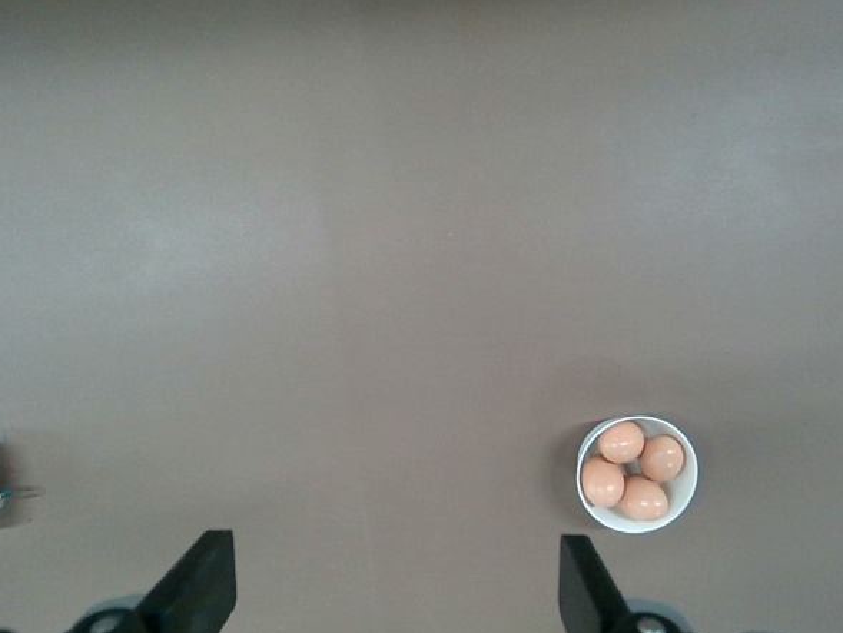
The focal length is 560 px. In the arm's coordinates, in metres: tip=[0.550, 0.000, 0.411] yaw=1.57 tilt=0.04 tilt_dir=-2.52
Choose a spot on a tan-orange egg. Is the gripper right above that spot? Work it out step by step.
Tan-orange egg: pixel (643, 503)
Going straight down, the gripper lands at: (433, 368)
Error right in the image ≈ 0.200 m
Error up in the image ≈ -0.125 m
Image right, in the arm's axes = (cos(yaw), sin(yaw)) = (cos(1.57), sin(1.57)) = (0.001, 1.000)
Image up, in the arm's axes = (-sin(yaw), cos(yaw)) = (-1.000, 0.001)
Move = error right · image right + error up · image up = 0.200 · (0.001, 1.000) + (-0.125) · (-1.000, 0.001) = (0.125, 0.200) m
Target = tip + move = (0.550, 0.000) + (0.125, 0.200) = (0.675, 0.200) m
Distance to move = √(0.125² + 0.200²) = 0.236 m
Lined up (within 0.02 m)? 0.236 ≥ 0.02, so no
